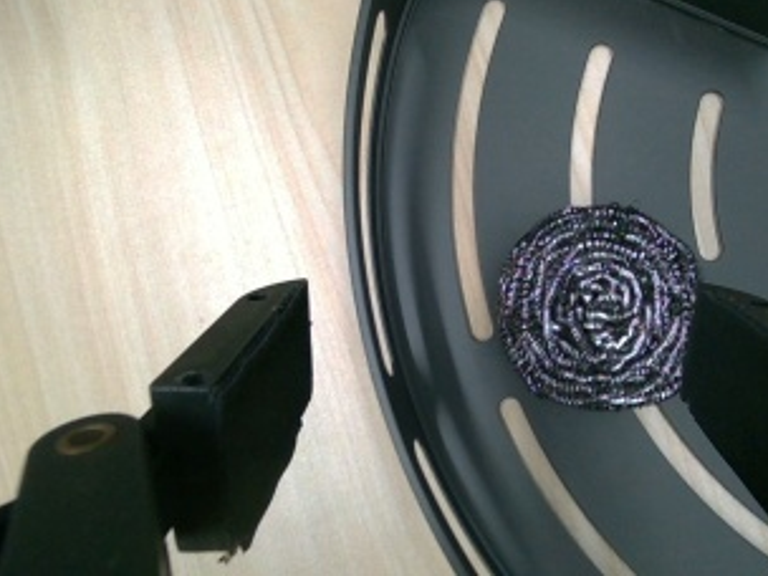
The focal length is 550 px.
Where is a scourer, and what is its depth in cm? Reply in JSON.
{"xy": [600, 301], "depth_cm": 14.7}
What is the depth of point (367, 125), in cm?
18.4
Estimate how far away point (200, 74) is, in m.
0.20
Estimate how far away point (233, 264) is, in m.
0.20
